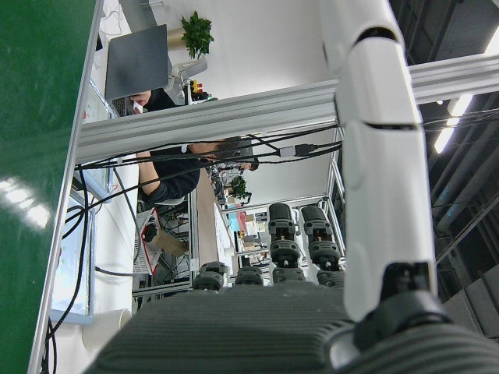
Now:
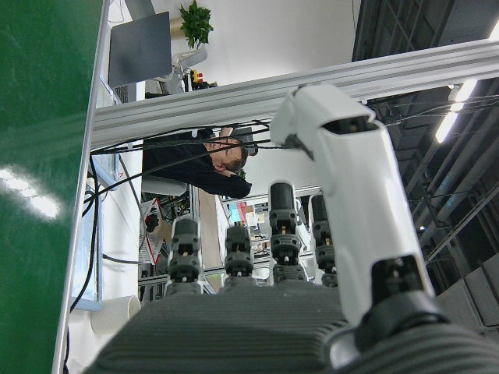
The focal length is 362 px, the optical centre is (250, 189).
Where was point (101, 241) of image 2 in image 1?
[94, 253]
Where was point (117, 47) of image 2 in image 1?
[114, 60]
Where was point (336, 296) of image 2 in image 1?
on the gripper
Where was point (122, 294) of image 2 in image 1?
[115, 307]
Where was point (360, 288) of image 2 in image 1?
moved
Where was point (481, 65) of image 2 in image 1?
[471, 81]
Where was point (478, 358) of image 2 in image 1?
on the gripper
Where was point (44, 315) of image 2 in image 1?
[17, 339]
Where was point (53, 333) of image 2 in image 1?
[26, 358]
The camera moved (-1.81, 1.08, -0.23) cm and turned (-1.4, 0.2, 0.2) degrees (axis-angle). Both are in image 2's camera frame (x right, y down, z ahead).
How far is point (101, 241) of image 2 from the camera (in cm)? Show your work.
In image 1: (94, 253)
Lens distortion: small
Without the rotation = (94, 253) rotated by (1.4, -0.2, -0.2) degrees = (93, 245)
Parallax in x = 93 - 101 = -8 px, too small to triangulate
Estimated depth ~ 92.0 cm
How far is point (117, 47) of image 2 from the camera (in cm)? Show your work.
In image 1: (114, 60)
Lens distortion: small
Without the rotation = (114, 60) rotated by (1.4, -0.2, -0.2) degrees = (111, 50)
Parallax in x = 111 - 117 = -6 px, too small to triangulate
Estimated depth ~ 127.9 cm
